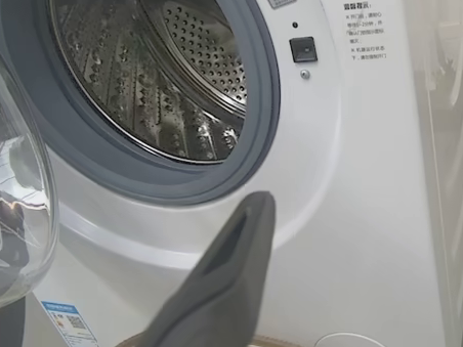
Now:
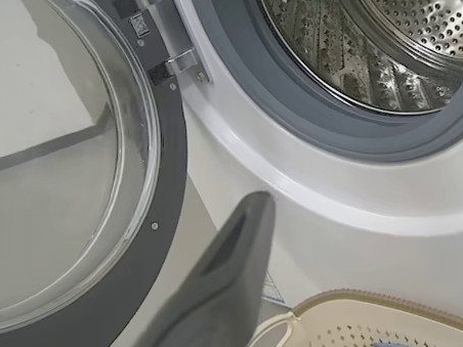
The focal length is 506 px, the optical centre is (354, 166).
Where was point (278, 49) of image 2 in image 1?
[86, 107]
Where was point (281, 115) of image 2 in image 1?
[88, 167]
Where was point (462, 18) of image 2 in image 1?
hidden
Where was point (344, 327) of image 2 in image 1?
out of view
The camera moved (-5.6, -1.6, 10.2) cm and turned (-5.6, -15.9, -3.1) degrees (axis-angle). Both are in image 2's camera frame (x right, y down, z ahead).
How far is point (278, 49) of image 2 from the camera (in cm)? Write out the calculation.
Match in image 1: (86, 107)
Lens distortion: small
With the camera's turn undone = (86, 107) rotated by (5.6, 15.9, 3.1) degrees = (248, 54)
Disparity in x = 248 - 278 = -30 px
Pixels from centre = 248 - 354 = -106 px
Depth = (focal length * move right - pixels from centre * move ahead) / disparity = (506 * (-5.6) - (-106) * 10.2) / (-30) = (-2833.6 - (-1081.2)) / (-30) = -1752.4 / (-30) = 58.4 cm
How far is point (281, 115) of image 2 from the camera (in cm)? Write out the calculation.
Match in image 1: (88, 167)
Lens distortion: small
With the camera's turn undone = (88, 167) rotated by (5.6, 15.9, 3.1) degrees = (249, 110)
Disparity in x = 249 - 281 = -32 px
Pixels from centre = 249 - 354 = -105 px
Depth = (focal length * move right - pixels from centre * move ahead) / disparity = (506 * (-5.6) - (-105) * 10.2) / (-32) = (-2833.6 - (-1071)) / (-32) = -1762.6 / (-32) = 55.1 cm
